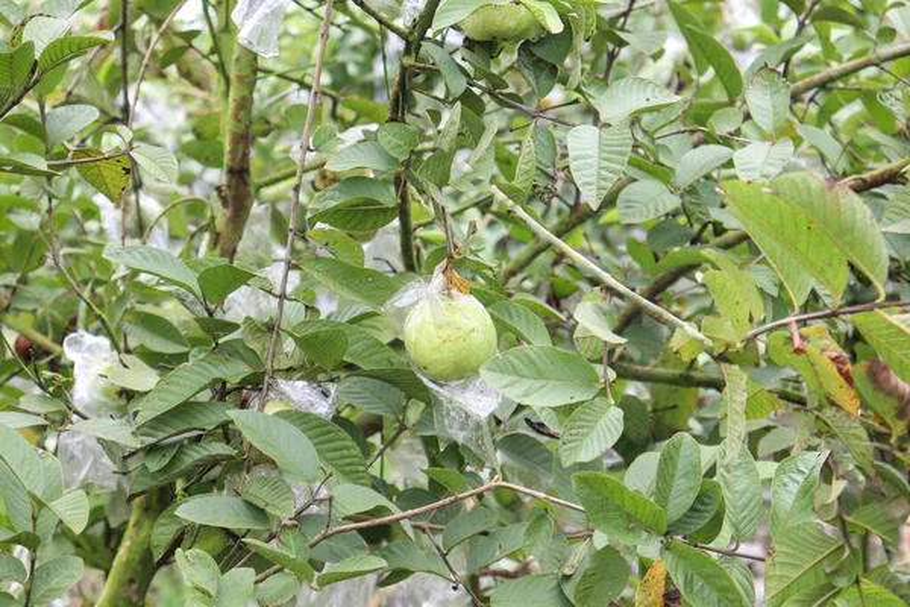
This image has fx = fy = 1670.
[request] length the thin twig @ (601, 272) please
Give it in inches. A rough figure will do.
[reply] Roughly 8 in at its longest.
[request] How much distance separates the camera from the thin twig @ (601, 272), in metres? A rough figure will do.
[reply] About 1.33 m.
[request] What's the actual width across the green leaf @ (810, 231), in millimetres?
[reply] About 77 mm, judging by the image.
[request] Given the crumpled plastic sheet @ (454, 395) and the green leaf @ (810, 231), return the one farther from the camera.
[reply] The more distant is the crumpled plastic sheet.
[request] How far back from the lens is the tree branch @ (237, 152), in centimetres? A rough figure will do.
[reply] Approximately 183 cm.
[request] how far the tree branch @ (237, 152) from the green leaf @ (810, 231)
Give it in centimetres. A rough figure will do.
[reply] Looks like 83 cm.
